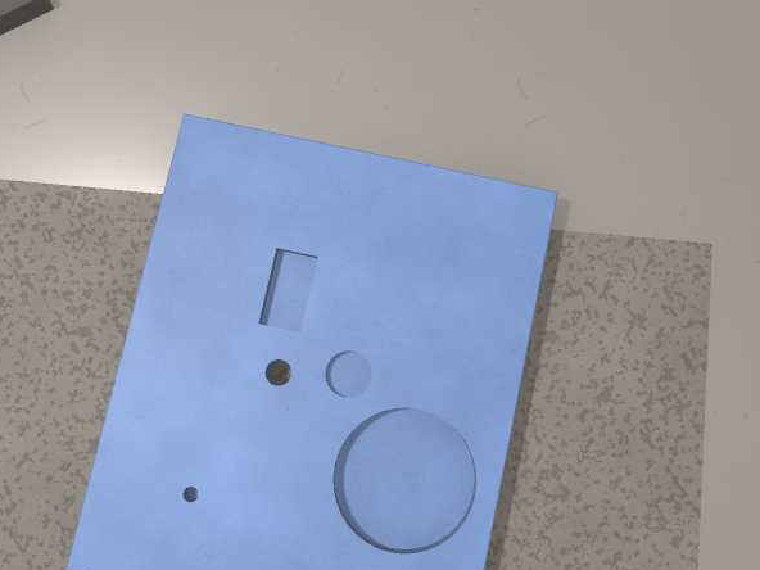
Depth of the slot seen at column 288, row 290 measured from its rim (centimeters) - 0.5 centimetres
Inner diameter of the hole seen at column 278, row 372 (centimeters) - 0.9 centimetres
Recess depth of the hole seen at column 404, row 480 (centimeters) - 0.7 centimetres
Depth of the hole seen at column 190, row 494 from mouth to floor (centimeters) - 0.7 centimetres
